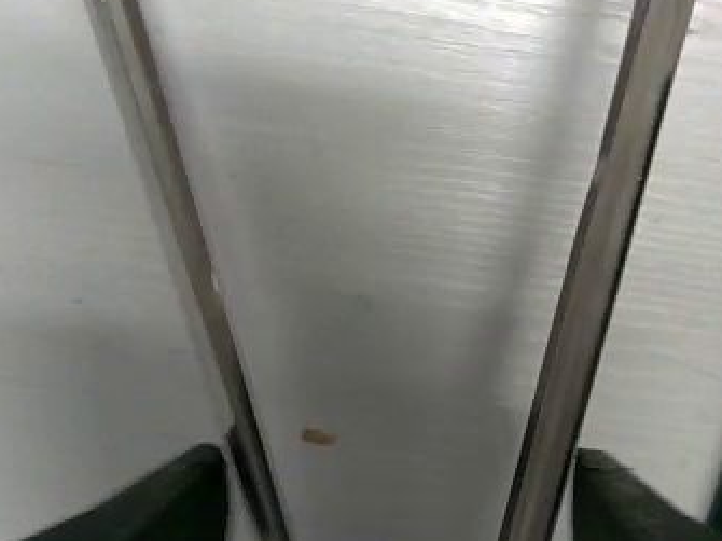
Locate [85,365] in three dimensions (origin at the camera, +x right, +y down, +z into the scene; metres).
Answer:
(-0.051, 0.018, 0.159)

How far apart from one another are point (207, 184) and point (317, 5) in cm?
3.5

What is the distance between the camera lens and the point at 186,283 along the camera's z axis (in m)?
0.155

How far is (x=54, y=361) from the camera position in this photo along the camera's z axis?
158 mm

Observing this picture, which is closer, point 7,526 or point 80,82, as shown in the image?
point 80,82

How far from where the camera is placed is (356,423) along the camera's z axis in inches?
6.43

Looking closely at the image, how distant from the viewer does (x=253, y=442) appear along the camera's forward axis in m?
0.164

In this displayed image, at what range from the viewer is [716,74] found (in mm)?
147

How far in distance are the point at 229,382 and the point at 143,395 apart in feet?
0.054

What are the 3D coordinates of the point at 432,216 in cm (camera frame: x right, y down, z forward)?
(1.3, -0.9, 15.3)

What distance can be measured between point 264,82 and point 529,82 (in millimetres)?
45

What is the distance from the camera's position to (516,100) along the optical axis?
148 millimetres

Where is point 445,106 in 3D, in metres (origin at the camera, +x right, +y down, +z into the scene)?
(0.015, -0.028, 0.148)

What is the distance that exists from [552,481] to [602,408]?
0.058 ft

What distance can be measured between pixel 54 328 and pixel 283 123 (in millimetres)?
56

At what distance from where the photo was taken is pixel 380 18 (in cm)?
14.4

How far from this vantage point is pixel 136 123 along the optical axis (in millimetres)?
148

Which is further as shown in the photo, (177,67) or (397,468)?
(397,468)

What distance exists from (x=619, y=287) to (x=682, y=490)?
0.047m

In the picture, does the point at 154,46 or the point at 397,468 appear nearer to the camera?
the point at 154,46

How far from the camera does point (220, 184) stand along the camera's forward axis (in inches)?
5.93
